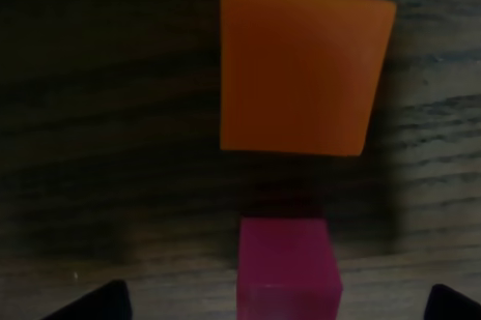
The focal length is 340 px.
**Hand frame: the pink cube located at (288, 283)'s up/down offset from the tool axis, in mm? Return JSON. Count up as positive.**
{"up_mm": 16}

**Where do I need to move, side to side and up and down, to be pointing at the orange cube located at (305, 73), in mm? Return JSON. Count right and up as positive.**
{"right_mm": 6, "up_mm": 66}

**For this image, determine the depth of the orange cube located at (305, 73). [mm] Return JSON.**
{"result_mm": 54}

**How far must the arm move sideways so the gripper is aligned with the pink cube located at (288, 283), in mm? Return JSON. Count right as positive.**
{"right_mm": 4}

